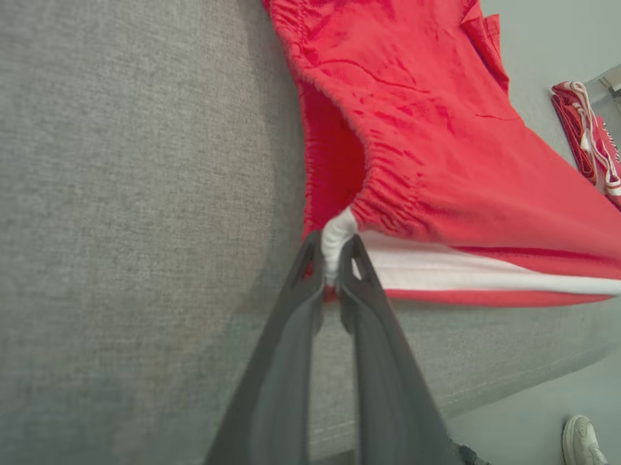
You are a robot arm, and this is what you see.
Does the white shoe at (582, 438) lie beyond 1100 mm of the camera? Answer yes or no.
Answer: no
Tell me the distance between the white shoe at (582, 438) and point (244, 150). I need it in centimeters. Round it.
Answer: ~103 cm
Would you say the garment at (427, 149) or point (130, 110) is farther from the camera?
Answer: the garment at (427, 149)
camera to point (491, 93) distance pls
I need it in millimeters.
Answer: ~265 mm
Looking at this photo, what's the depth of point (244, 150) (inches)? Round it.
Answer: ~5 in
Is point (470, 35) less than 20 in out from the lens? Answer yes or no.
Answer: yes
